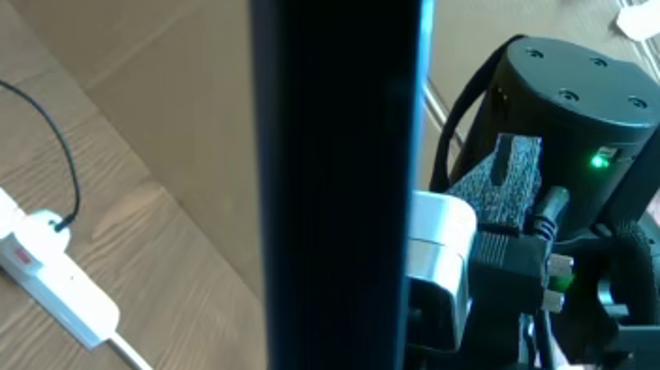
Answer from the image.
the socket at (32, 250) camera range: 58.9 centimetres
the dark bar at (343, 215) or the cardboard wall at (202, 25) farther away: the cardboard wall
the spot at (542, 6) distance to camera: 91.5 centimetres
